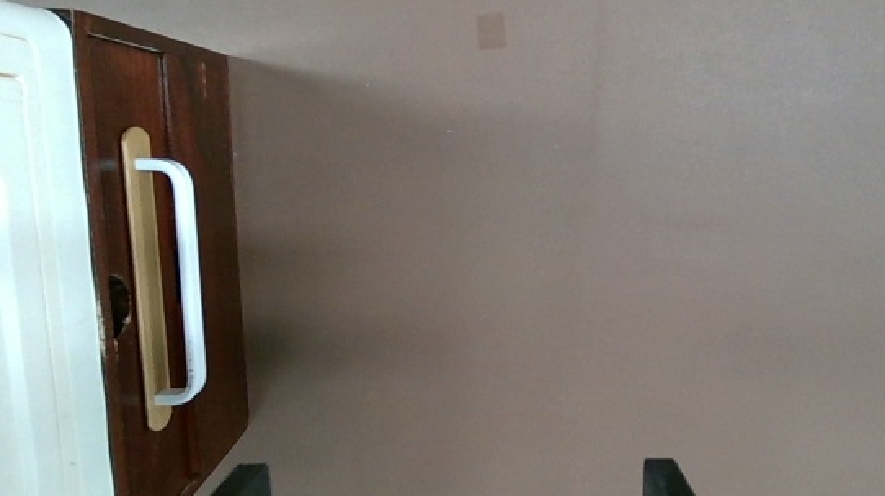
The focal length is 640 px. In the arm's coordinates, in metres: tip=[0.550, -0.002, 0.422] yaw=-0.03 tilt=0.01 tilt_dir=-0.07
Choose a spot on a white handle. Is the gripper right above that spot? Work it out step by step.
White handle: pixel (173, 168)
Going straight down, the gripper lands at: (478, 219)
Error right in the image ≈ -0.195 m
Error up in the image ≈ 0.058 m
Image right, in the arm's axes = (cos(yaw), sin(yaw)) = (cos(-0.03), sin(-0.03)) = (1.000, -0.030)
Image up, in the arm's axes = (-sin(yaw), cos(yaw)) = (0.030, 1.000)
Move = error right × image right + error up × image up = -0.195 × (1.000, -0.030) + 0.058 × (0.030, 1.000) = (-0.193, 0.064) m
Target = tip + move = (0.550, -0.002) + (-0.193, 0.064) = (0.357, 0.062) m
Distance to move = √((-0.193)² + 0.064²) = 0.203 m
Lined up (within 0.02 m)? 0.203 ≥ 0.02, so no
